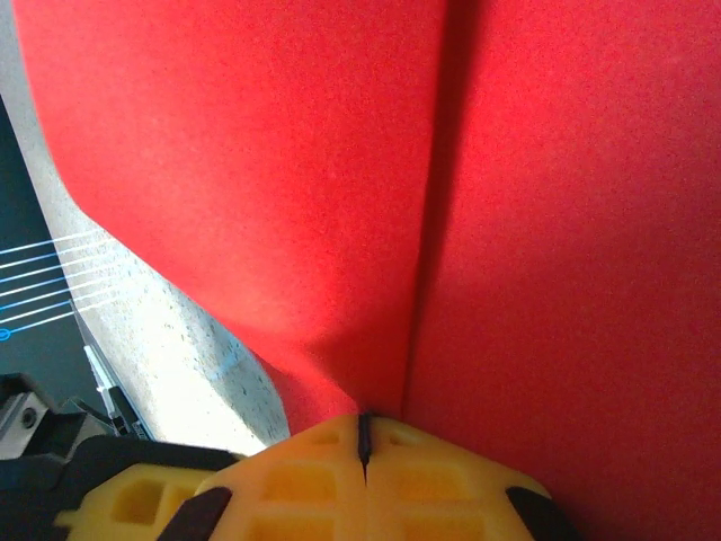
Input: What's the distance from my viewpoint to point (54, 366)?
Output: 63.8 cm
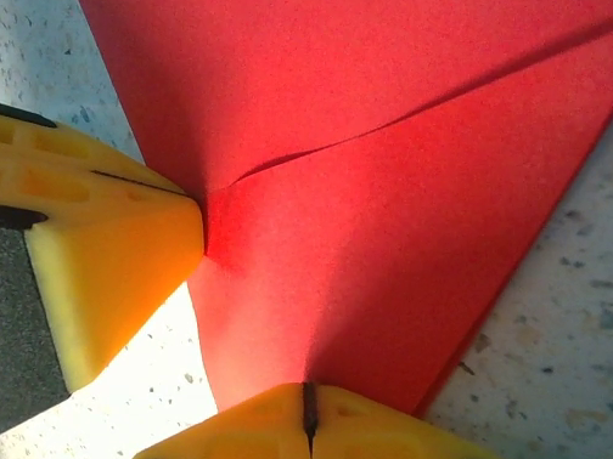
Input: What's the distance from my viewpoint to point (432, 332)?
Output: 7.2 cm
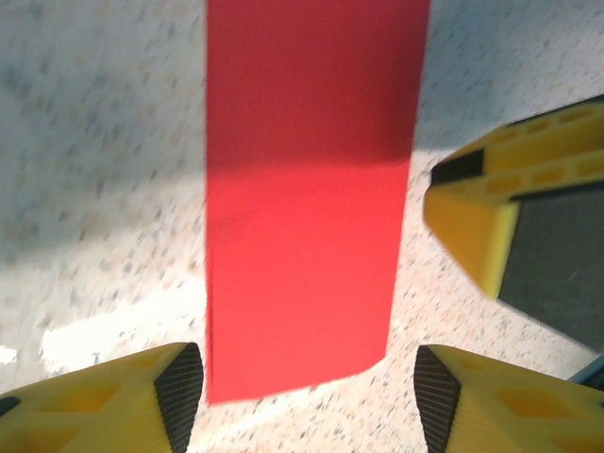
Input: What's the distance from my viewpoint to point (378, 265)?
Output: 19.0 cm
